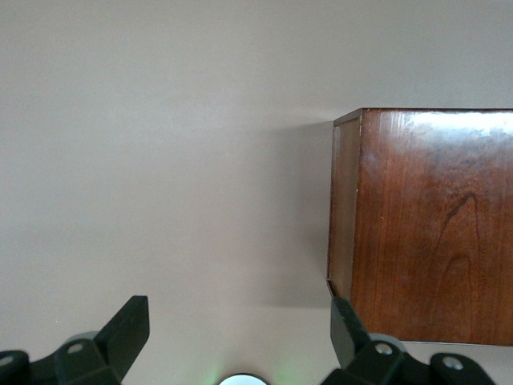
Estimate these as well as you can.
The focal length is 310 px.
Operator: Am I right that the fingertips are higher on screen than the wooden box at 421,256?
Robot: no
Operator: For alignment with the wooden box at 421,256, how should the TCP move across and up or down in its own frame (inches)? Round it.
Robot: right: 10 in / down: 2 in
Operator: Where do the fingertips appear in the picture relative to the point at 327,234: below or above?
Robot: below
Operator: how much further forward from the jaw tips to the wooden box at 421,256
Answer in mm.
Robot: 278 mm
